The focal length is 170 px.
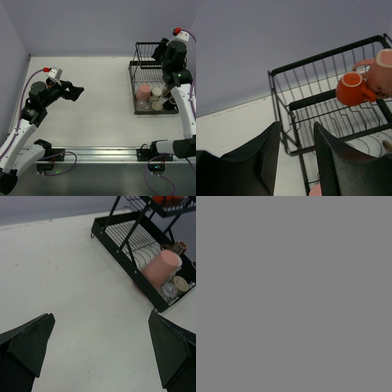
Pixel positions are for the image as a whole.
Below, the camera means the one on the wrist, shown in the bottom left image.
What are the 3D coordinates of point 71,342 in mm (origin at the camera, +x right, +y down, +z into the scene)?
(-65, 121, 423)

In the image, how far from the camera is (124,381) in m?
0.412

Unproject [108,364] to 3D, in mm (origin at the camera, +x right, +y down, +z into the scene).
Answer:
(28, 178, 422)

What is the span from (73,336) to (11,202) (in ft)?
1.512

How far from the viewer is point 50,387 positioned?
0.362 m

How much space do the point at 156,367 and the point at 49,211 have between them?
2.114 feet

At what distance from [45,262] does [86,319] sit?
216 millimetres

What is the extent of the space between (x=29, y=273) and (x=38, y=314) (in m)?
0.129

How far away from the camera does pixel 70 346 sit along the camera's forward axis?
417 mm

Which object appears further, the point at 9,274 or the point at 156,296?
the point at 156,296

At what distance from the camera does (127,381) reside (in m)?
0.414

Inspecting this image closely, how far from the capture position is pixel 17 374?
0.318ft

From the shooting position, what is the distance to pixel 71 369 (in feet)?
1.285

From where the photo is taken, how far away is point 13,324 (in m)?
0.404

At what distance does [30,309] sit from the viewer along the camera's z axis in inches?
17.08

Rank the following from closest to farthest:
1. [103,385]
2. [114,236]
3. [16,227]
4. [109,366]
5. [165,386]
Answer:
1. [165,386]
2. [103,385]
3. [109,366]
4. [16,227]
5. [114,236]

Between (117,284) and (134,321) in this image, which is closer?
(134,321)

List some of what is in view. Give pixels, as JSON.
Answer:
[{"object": "rack", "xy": [114, 236]}]
